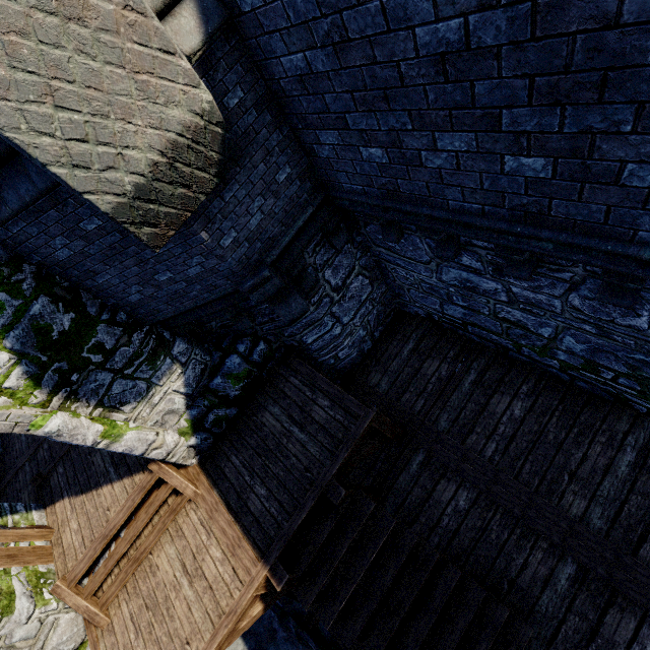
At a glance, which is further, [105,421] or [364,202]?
[105,421]

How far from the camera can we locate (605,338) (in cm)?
437

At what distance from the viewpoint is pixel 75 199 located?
3.27 m

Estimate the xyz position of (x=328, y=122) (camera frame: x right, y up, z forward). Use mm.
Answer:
(38, 2144, 3439)

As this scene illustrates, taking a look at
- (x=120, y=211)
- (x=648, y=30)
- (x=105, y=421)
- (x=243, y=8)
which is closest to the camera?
(x=648, y=30)

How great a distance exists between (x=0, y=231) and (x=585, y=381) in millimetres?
8549

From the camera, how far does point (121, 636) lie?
5410 mm

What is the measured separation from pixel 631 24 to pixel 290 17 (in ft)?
7.68

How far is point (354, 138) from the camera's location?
3.39 m

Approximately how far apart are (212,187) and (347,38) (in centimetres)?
176

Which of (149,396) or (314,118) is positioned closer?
(314,118)

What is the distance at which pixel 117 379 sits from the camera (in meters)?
5.01

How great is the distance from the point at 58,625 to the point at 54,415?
4234mm

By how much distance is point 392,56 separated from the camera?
2.41 metres

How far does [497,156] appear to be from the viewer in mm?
2561

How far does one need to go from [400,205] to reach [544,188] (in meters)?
1.54

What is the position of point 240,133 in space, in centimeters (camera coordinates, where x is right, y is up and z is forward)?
(-94, 211, 359)

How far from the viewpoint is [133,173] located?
263 centimetres

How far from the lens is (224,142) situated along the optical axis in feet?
10.4

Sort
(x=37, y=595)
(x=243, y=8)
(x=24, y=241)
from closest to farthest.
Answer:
(x=243, y=8) < (x=24, y=241) < (x=37, y=595)

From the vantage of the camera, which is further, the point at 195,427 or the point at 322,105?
the point at 195,427

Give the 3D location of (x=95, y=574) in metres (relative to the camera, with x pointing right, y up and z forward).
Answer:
(-4.09, -4.45, 5.80)

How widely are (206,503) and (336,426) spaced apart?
110 inches
